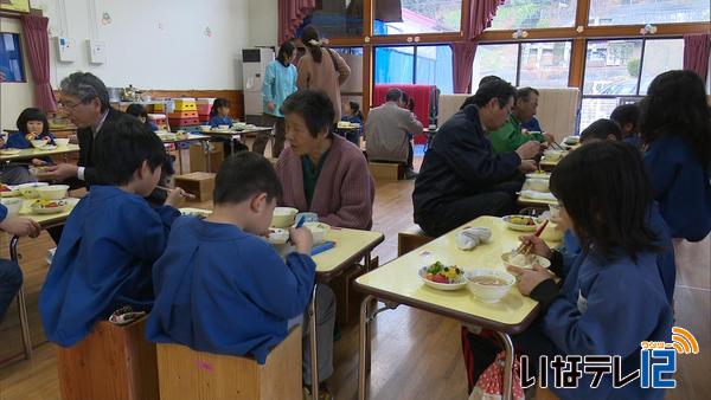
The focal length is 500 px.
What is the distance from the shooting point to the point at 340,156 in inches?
94.7

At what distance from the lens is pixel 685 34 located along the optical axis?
821cm

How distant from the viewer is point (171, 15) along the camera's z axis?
32.6 ft

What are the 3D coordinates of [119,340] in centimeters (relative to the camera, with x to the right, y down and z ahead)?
(-75, 44, 158)

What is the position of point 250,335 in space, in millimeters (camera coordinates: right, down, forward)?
(-287, 372, 1369)

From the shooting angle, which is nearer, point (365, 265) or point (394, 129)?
point (365, 265)

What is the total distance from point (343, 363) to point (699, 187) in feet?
6.06

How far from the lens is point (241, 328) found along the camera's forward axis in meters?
1.35

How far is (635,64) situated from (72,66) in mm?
9565

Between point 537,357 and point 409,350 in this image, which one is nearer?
point 537,357

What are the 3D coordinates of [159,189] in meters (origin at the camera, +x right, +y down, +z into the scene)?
(-0.90, -0.05, 2.28)

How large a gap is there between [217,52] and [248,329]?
1080cm

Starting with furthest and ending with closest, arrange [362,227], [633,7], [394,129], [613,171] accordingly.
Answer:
[633,7] > [394,129] > [362,227] > [613,171]

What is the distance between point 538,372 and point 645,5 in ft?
30.2

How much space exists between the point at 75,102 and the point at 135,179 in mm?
1398

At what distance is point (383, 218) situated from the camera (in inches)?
199

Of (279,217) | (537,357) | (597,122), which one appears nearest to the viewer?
(537,357)

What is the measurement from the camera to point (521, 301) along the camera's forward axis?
53.9 inches

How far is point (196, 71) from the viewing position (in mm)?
10578

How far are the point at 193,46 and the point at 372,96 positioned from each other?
13.0 feet

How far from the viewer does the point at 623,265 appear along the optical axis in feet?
3.98

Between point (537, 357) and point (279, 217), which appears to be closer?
point (537, 357)

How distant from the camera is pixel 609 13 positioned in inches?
344
